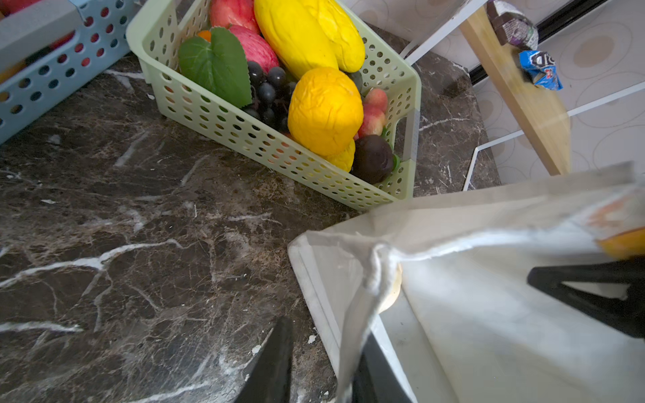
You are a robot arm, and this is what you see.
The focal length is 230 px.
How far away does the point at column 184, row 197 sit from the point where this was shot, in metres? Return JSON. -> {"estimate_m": 0.229}
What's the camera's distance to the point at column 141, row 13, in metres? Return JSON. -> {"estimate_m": 0.165}
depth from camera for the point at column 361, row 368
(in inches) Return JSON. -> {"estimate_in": 2.8}
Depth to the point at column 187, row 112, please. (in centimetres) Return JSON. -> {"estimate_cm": 21.4}
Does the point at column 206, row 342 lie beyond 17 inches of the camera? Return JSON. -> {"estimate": false}
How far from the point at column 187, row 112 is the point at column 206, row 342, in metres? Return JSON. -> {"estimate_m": 0.204}
